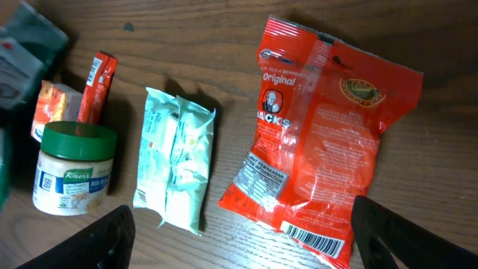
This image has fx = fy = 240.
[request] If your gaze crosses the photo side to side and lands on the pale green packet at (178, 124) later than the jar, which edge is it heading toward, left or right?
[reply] Right.
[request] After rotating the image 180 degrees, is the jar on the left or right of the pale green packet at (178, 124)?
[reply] Right.
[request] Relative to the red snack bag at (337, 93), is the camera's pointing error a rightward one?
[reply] No.
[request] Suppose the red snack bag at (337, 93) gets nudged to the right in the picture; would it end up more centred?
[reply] No.
